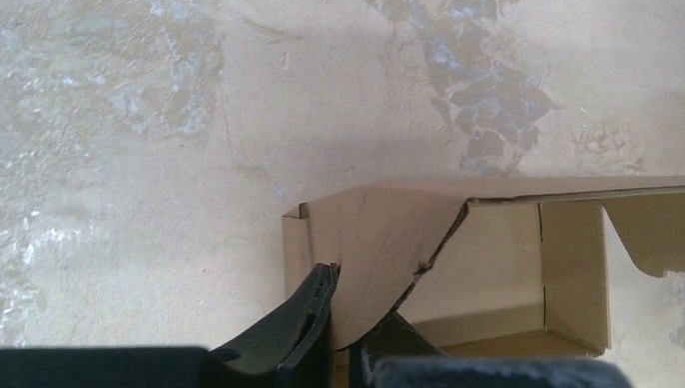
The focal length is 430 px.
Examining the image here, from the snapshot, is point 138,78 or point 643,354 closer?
point 138,78

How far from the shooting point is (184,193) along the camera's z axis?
22.8cm

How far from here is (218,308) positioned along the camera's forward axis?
0.756 ft

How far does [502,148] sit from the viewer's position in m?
0.288

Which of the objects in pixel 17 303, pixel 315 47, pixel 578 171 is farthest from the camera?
pixel 578 171

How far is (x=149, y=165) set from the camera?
223 millimetres

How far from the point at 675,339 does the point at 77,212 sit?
0.432m

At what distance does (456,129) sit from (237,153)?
5.48 inches

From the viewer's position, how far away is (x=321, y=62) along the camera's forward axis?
0.252 metres

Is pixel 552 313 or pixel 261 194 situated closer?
pixel 261 194

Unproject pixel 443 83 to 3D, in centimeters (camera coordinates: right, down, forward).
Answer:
(6.6, -7.1, 27.6)

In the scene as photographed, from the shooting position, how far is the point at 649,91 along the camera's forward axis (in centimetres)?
33.2

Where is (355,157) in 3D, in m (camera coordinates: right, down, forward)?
(0.008, -0.022, 0.256)

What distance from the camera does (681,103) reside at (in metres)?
0.343

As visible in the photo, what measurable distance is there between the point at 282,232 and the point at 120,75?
11.4 centimetres

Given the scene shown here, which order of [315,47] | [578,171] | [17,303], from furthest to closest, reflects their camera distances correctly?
1. [578,171]
2. [315,47]
3. [17,303]

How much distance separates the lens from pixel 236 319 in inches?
9.16

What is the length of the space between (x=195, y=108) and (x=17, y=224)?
9.8 centimetres

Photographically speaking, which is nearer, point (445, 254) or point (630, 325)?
point (445, 254)

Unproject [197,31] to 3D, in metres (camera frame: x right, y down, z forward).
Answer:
(-0.077, -0.086, 0.233)

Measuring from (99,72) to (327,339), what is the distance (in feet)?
0.628

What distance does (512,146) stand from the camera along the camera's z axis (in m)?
0.290

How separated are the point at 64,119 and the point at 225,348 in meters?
0.187
